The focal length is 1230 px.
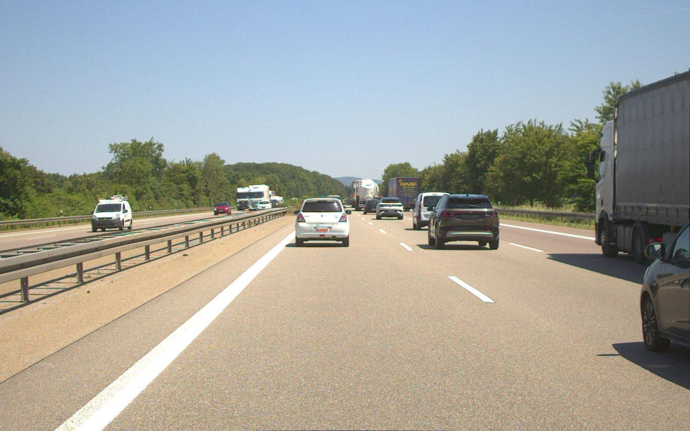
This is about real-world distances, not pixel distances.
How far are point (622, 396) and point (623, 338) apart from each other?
4.03 metres

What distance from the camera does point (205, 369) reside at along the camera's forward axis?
10.9 m

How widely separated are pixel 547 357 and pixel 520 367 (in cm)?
81

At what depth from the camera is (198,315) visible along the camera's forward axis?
1589 centimetres

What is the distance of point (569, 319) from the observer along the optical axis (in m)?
15.5

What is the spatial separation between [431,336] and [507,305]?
4280 mm

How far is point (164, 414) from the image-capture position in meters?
8.70

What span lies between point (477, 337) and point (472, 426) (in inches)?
208

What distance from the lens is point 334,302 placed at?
58.2ft

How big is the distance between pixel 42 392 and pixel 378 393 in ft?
8.67

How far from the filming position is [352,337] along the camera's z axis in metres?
13.5

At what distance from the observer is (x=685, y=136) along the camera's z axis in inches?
1011

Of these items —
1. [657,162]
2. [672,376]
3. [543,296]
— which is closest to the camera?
[672,376]

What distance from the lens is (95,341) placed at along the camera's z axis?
13012 mm

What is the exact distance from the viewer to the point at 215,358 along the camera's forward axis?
11.7 meters

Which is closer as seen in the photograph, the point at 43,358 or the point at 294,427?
the point at 294,427

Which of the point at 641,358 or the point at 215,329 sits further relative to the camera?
the point at 215,329

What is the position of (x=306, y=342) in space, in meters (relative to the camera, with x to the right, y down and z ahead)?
(-0.38, 1.37, 12.99)

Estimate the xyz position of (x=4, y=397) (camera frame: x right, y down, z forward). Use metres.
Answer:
(-2.60, 1.42, 9.46)

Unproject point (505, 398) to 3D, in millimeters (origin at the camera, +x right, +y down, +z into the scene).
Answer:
(1249, 1430, 9434)

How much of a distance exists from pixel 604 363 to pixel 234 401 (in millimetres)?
3963

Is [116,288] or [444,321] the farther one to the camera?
[116,288]

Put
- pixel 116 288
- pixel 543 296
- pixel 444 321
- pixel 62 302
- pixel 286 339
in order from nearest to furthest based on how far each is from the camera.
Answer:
1. pixel 286 339
2. pixel 444 321
3. pixel 62 302
4. pixel 543 296
5. pixel 116 288
